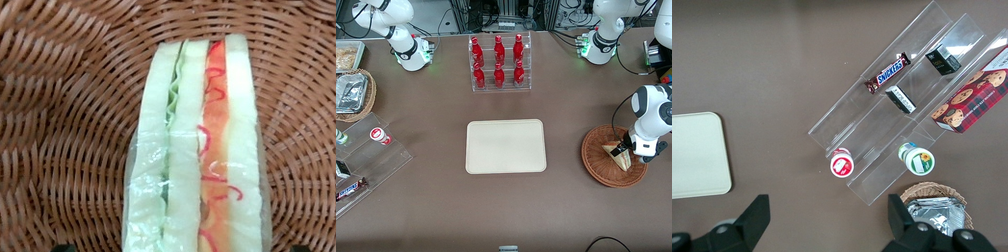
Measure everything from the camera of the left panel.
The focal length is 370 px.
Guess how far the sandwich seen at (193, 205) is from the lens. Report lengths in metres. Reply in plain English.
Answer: Looking through the camera, the sandwich seen at (193, 205) is about 0.133 metres away.
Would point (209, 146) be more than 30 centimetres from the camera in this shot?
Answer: no
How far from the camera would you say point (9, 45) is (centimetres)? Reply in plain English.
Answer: From the viewpoint of this photo, point (9, 45) is 18.6 centimetres away.
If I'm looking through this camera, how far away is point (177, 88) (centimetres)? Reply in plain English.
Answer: Along the camera's viewing axis, point (177, 88) is 16.6 centimetres out.
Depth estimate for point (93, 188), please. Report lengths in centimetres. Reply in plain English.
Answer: Relative to the camera, point (93, 188) sits at a depth of 22.5 centimetres.
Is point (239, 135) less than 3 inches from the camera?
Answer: no
